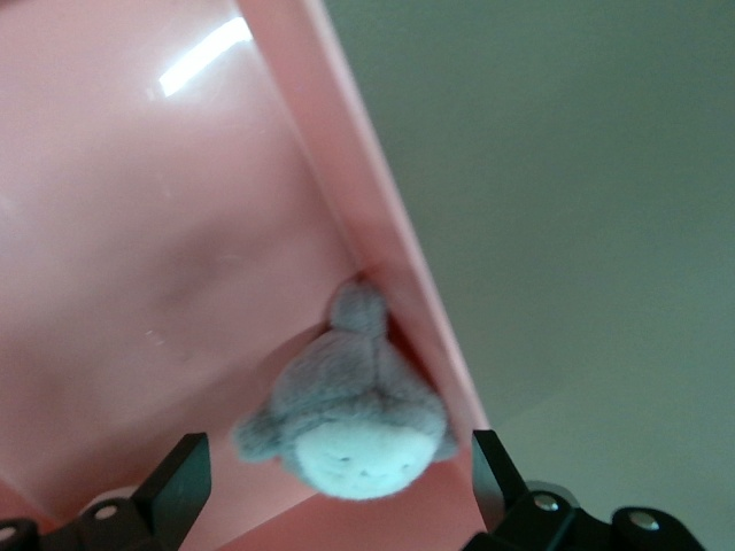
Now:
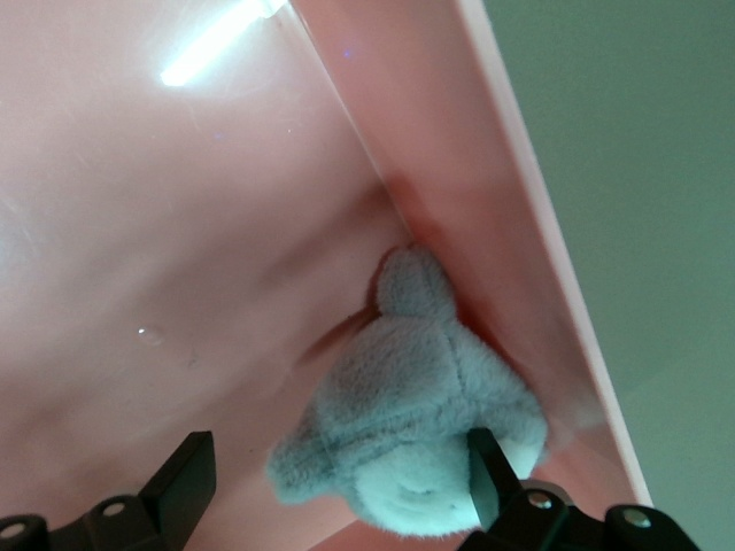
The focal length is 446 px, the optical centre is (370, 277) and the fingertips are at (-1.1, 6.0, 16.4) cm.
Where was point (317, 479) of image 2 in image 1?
[267, 444]
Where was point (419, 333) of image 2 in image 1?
[352, 343]
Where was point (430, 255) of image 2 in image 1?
[372, 288]
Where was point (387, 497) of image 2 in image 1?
[317, 462]
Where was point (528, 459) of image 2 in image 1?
[428, 445]
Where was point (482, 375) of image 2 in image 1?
[393, 378]
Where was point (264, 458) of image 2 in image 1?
[230, 428]
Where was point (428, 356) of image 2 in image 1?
[355, 360]
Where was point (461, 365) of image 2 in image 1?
[378, 369]
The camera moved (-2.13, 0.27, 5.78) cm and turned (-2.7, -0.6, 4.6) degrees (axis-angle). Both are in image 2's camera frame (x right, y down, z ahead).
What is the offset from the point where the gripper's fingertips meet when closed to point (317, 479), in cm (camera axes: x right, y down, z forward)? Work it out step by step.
Match in image 1: (267, 444)
Lens distortion: small
Corrected for the turn = (267, 444) rotated by (2.7, 0.6, -4.6) degrees = (286, 427)
Shift in y = 427 − 479 = -52 px
Pixels from centre = 427 − 277 = 150 px
Depth = (focal length × move down − pixels from centre × move ahead) / shift = (446 × 0.27 − 150 × 5.78) / (-52) = (120.42 − 867) / (-52) = -746.58 / (-52) = 14.4 cm
Right of the camera = (x − centre x) × depth / focal length = (317 − 370) × 14.4 / 446 = -1.7 cm
Down from the camera = (y − centre y) × depth / focal length = (479 − 277) × 14.4 / 446 = 6.5 cm
Offset = (right, down, depth) − fingertips = (-1.7, 6.5, 14.4) − (-1.1, 6.0, 16.4) = (-0.6, 0.5, -2.0) cm
Would closing now pinch that exact spot? yes
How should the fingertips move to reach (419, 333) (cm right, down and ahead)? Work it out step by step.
Match in image 1: (352, 343)
Lens distortion: small
Corrected for the turn = (352, 343) rotated by (2.7, 0.6, -4.6) degrees = (361, 323)
Shift in x = 361 − 419 = -58 px
Pixels from centre = 361 − 370 = -9 px
Depth = (focal length × move right − pixels from centre × move ahead) / shift = (446 × (-2.13) − (-9) × 5.78) / (-58) = (-949.98 − (-52.02)) / (-58) = -897.96 / (-58) = 15.5 cm
Right of the camera = (x − centre x) × depth / focal length = (419 − 370) × 15.5 / 446 = 1.7 cm
Down from the camera = (y − centre y) × depth / focal length = (333 − 277) × 15.5 / 446 = 1.9 cm
Offset = (right, down, depth) − fingertips = (1.7, 1.9, 15.5) − (-1.1, 6.0, 16.4) = (2.8, -4.1, -0.9) cm
Would closing now pinch that exact spot? no
